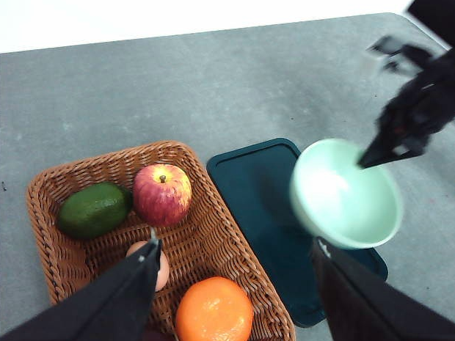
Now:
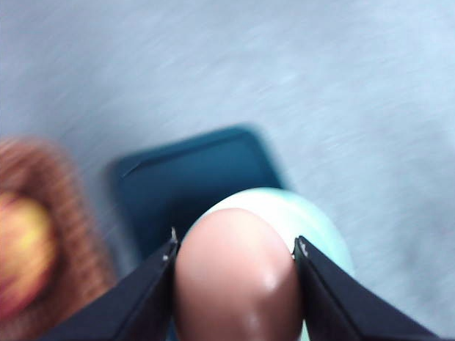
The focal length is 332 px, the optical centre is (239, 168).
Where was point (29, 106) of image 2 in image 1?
[158, 133]
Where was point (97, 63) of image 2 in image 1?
[190, 109]
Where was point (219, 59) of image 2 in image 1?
[261, 101]
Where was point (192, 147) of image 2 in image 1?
[251, 151]
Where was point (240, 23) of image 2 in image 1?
[272, 80]
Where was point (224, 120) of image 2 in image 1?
[269, 136]
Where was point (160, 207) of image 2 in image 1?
[237, 183]
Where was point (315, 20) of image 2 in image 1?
[322, 74]
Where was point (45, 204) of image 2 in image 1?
[185, 170]
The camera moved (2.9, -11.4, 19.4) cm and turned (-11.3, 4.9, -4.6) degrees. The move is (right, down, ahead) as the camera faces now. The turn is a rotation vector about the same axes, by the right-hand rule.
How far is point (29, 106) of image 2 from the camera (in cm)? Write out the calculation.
Match in image 1: (158, 133)
Lens distortion: small
Corrected for the turn = (158, 133) rotated by (11.3, -4.9, 4.6) degrees = (129, 55)
Disparity in x = 129 - 29 = 100 px
Pixels from centre = 129 - 239 = -110 px
Depth = (focal length · move right - pixels from centre · move ahead) / disparity = (332 · 2.9 - (-110) · 19.4) / 100 = (962.8 - (-2134)) / 100 = 3096.8 / 100 = 31.0 cm
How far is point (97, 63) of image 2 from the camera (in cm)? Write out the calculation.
Match in image 1: (190, 109)
Lens distortion: small
Corrected for the turn = (190, 109) rotated by (11.3, -4.9, 4.6) degrees = (165, 31)
Disparity in x = 165 - 97 = 68 px
Pixels from centre = 165 - 239 = -74 px
Depth = (focal length · move right - pixels from centre · move ahead) / disparity = (332 · 2.9 - (-74) · 19.4) / 68 = (962.8 - (-1435.6)) / 68 = 2398.4 / 68 = 35.3 cm
